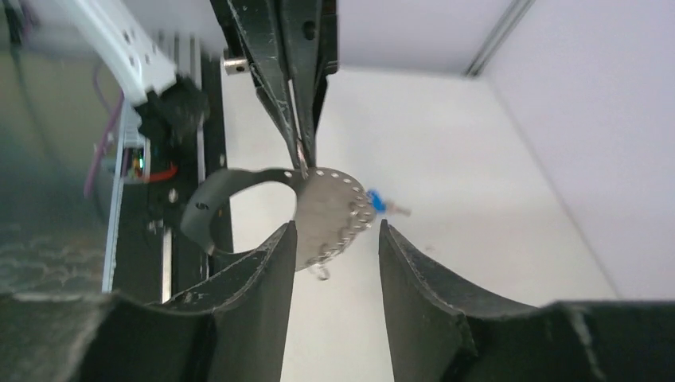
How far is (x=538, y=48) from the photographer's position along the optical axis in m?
0.794

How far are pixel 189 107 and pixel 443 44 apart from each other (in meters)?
0.693

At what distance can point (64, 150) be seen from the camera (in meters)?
0.516

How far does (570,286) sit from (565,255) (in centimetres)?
6.5

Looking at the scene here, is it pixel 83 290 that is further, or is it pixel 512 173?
pixel 512 173

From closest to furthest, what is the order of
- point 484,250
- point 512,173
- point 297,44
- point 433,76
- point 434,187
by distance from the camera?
point 297,44 → point 484,250 → point 434,187 → point 512,173 → point 433,76

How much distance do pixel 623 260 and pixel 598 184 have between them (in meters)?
0.153

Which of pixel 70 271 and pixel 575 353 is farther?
pixel 70 271

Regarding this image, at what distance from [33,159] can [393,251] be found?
2.003 ft

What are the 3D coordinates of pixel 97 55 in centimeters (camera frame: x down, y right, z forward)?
(-25.2, -45.1, 63.0)

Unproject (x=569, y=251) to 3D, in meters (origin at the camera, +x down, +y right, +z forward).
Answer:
(0.123, 0.465, 0.691)

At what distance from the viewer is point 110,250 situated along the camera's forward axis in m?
0.460

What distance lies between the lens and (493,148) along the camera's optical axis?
0.799m

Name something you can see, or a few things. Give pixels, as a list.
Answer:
- keyring (326, 203)

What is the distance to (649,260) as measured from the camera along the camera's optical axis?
0.612 meters

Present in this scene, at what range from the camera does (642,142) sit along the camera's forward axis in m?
0.612

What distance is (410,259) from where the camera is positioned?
0.101 metres

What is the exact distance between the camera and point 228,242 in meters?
0.516
